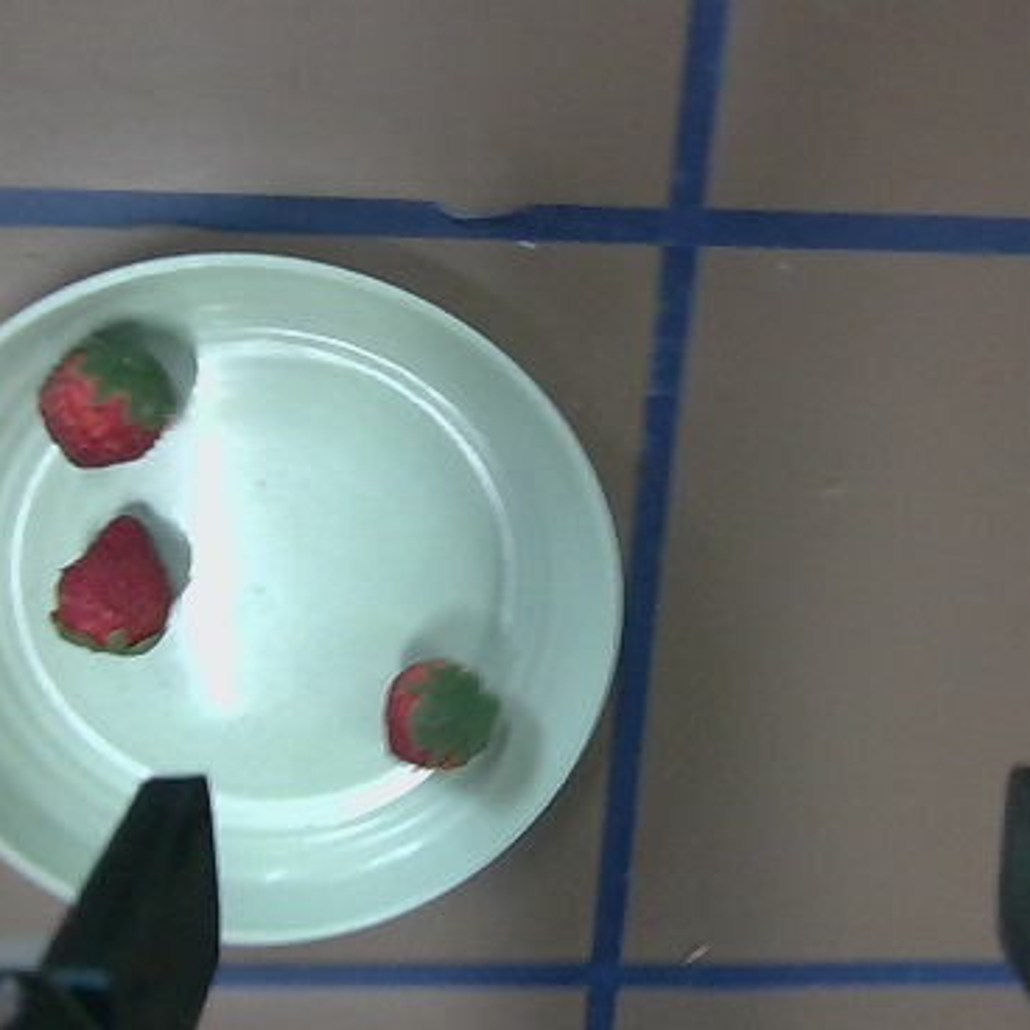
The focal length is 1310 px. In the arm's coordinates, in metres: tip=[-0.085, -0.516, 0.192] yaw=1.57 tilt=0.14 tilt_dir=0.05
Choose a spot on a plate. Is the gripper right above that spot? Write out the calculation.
Plate: pixel (368, 499)
Spot straight below the gripper: (563, 377)
Offset right in the picture ≈ -0.053 m
Offset up in the picture ≈ -0.031 m
Picture right, in the arm's axes = (cos(yaw), sin(yaw)) = (cos(1.57), sin(1.57)) = (0.001, 1.000)
Picture up, in the arm's axes = (-sin(yaw), cos(yaw)) = (-1.000, 0.001)
Move = offset right * picture right + offset up * picture up = -0.053 * (0.001, 1.000) + (-0.031) * (-1.000, 0.001) = (0.031, -0.053) m
New position = tip + move = (-0.085, -0.516) + (0.031, -0.053) = (-0.054, -0.569) m
Distance to move = sqrt(0.031^2 + (-0.053)^2) = 0.061 m
Lined up (within 0.02 m)? 0.061 >= 0.02, so no
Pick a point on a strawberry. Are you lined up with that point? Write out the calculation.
Strawberry: pixel (438, 703)
Spot straight below the gripper: (563, 377)
Offset right in the picture ≈ -0.035 m
Offset up in the picture ≈ -0.082 m
Picture right, in the arm's axes = (cos(yaw), sin(yaw)) = (cos(1.57), sin(1.57)) = (0.001, 1.000)
Picture up, in the arm's axes = (-sin(yaw), cos(yaw)) = (-1.000, 0.001)
Move = offset right * picture right + offset up * picture up = -0.035 * (0.001, 1.000) + (-0.082) * (-1.000, 0.001) = (0.082, -0.035) m
New position = tip + move = (-0.085, -0.516) + (0.082, -0.035) = (-0.003, -0.551) m
Distance to move = sqrt(0.082^2 + (-0.035)^2) = 0.089 m
Lined up (within 0.02 m)? 0.089 >= 0.02, so no
